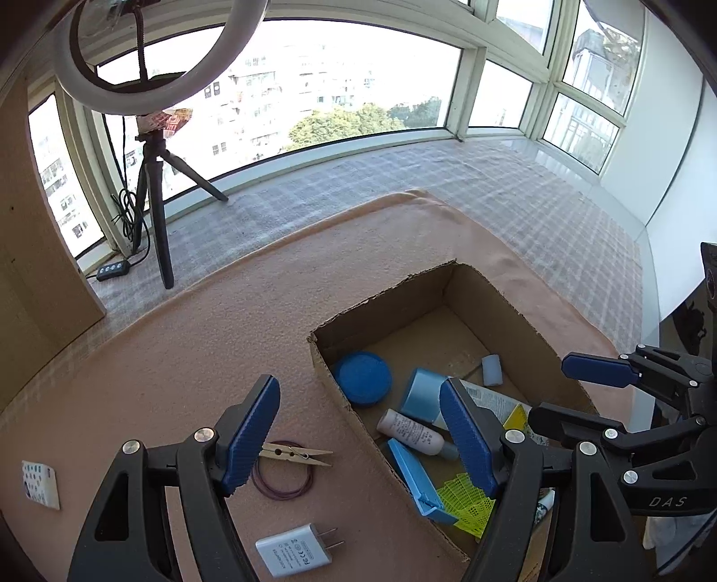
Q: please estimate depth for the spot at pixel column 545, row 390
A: ~21.5 cm
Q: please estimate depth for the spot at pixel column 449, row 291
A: ~28.4 cm
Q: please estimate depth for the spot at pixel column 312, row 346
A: ~19.3 cm
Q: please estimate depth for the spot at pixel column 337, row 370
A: ~22.7 cm
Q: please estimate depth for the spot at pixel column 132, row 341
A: ~23.9 cm
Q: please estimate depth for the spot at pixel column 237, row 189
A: ~42.4 cm
